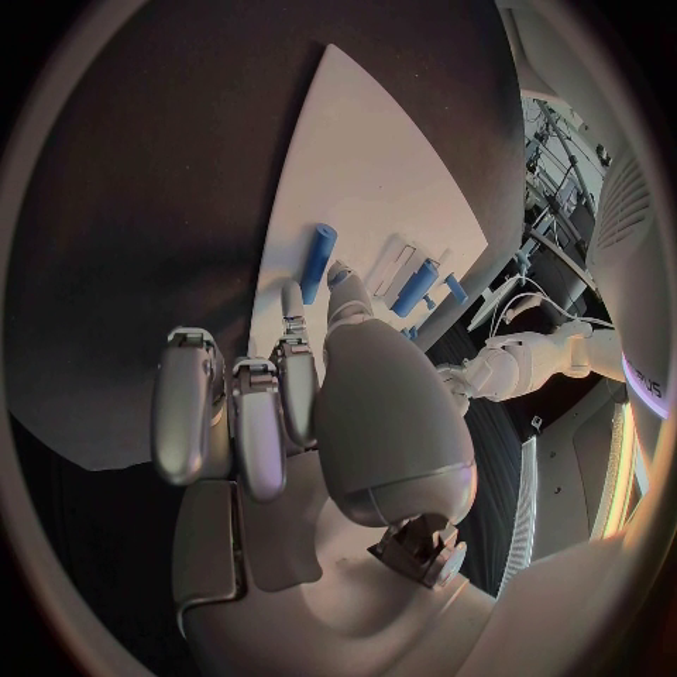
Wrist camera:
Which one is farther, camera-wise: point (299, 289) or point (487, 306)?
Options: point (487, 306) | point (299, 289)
point (487, 306)
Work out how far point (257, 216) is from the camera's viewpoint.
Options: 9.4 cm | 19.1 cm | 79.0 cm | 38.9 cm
9.4 cm
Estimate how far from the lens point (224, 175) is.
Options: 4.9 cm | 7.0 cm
7.0 cm
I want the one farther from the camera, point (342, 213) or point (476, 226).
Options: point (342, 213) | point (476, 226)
point (476, 226)
